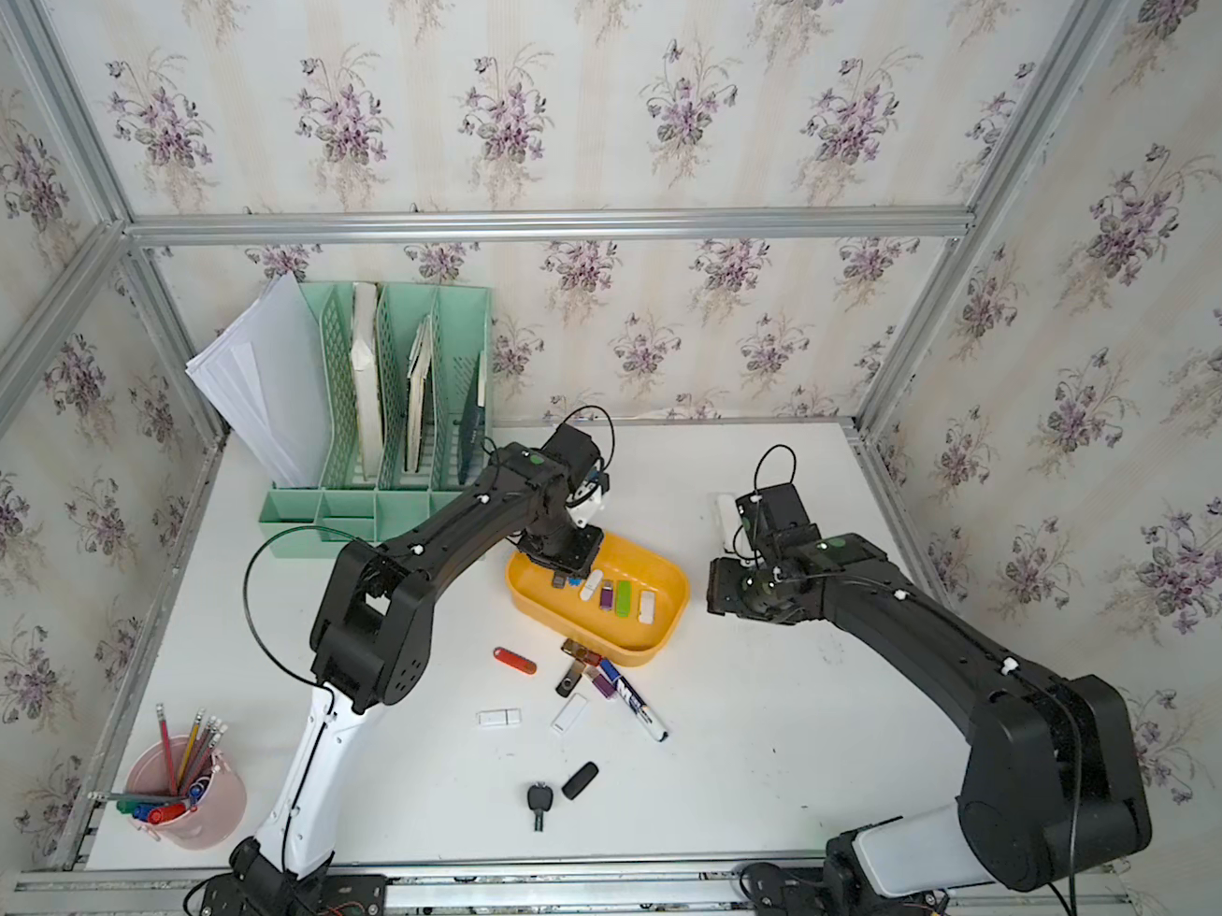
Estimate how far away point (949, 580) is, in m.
1.07
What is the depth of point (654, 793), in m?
0.83
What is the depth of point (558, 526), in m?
0.82
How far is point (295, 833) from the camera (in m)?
0.63
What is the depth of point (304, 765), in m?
0.62
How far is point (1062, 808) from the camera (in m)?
0.43
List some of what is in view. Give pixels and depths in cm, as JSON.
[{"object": "brown usb drive", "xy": [576, 650], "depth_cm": 94.5}, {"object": "pink pen cup", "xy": [192, 796], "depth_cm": 71.5}, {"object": "black oval usb drive", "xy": [581, 779], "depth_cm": 84.1}, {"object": "white paper stack", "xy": [264, 371], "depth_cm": 96.5}, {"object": "beige notebook in organizer", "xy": [420, 355], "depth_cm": 102.7}, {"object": "white book in organizer", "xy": [370, 429], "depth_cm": 104.4}]
